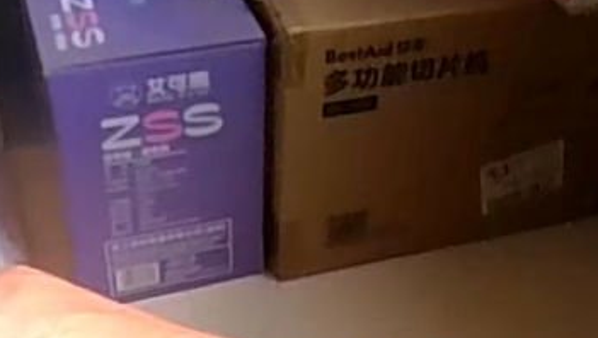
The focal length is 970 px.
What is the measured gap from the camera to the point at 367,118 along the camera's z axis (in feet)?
2.960

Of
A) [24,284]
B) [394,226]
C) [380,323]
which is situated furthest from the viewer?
[380,323]

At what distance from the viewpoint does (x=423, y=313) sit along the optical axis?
1.100 m

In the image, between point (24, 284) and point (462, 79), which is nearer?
point (24, 284)

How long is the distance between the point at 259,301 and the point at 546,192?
0.356 meters

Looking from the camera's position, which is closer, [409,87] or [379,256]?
[409,87]

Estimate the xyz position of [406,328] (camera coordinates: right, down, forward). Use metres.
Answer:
(0.124, 0.184, 1.108)

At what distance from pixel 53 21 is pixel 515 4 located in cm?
40.3

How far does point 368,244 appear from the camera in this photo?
99.9cm

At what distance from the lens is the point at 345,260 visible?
1.003 m

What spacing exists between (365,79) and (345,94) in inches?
0.91

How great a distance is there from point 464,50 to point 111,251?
14.92 inches

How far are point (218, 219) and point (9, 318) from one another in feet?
2.298

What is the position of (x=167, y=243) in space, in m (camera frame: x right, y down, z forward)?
(-0.124, 0.071, 0.935)

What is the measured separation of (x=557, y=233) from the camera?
1.061 metres

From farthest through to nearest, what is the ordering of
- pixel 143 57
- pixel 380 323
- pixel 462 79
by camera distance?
1. pixel 380 323
2. pixel 462 79
3. pixel 143 57

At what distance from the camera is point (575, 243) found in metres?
1.051

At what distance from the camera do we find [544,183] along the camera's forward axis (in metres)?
1.023

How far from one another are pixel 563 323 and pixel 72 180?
54.5 cm

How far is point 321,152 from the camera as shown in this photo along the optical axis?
911 mm

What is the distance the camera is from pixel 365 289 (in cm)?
111.2

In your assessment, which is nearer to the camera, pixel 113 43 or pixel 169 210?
pixel 113 43

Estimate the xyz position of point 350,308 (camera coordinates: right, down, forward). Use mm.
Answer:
(60, 161, 1119)
